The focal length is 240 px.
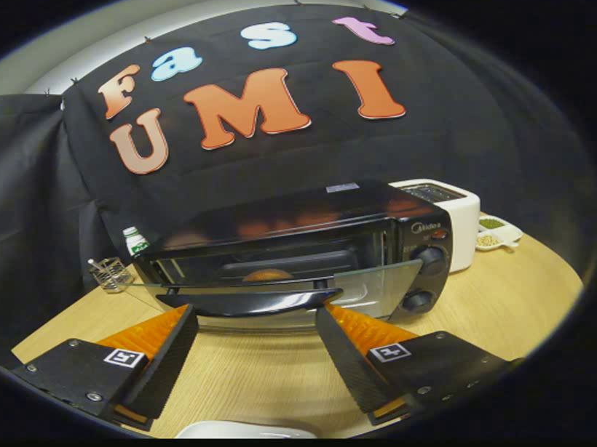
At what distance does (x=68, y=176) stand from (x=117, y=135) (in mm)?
352

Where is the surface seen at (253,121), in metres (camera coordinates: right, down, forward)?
(-0.129, -0.376, 0.684)

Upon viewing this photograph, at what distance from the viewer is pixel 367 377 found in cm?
7.0

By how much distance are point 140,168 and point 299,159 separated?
62.9cm

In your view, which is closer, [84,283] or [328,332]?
[328,332]

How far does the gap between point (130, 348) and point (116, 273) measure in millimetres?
641

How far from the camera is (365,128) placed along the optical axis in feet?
2.19

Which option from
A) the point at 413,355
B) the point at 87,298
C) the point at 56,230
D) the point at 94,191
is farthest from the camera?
the point at 94,191

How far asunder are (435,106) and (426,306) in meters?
0.75

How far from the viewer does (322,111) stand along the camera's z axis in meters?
0.66

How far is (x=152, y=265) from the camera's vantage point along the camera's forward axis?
0.789 feet

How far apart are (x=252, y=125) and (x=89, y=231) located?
0.91 m

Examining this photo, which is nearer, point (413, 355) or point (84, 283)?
point (413, 355)

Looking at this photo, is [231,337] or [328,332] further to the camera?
[231,337]

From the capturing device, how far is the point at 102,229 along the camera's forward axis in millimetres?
840

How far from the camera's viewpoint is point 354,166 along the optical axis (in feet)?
2.36

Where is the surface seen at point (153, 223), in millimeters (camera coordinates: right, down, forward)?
(-600, -2, 866)

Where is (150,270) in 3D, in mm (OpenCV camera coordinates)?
(-176, 67, 241)

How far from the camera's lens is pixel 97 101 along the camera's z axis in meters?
0.64

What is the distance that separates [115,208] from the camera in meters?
0.84

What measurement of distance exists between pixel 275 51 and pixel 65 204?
1.13m

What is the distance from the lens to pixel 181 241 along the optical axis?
0.850ft

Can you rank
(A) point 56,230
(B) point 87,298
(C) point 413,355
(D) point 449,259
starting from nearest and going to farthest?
(C) point 413,355 → (D) point 449,259 → (B) point 87,298 → (A) point 56,230
